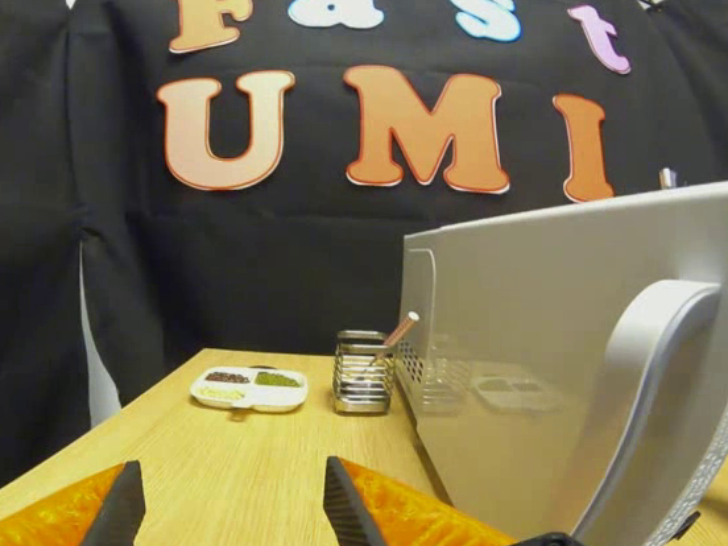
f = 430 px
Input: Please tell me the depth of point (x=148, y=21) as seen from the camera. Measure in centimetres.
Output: About 82.2cm.
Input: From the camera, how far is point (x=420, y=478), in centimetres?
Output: Close to 36.6cm.
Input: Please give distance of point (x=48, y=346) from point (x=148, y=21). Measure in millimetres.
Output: About 986mm.
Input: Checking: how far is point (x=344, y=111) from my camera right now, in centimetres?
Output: About 87.8cm.
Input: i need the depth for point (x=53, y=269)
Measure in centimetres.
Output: Its depth is about 73.8cm.
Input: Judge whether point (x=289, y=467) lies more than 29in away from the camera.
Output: no
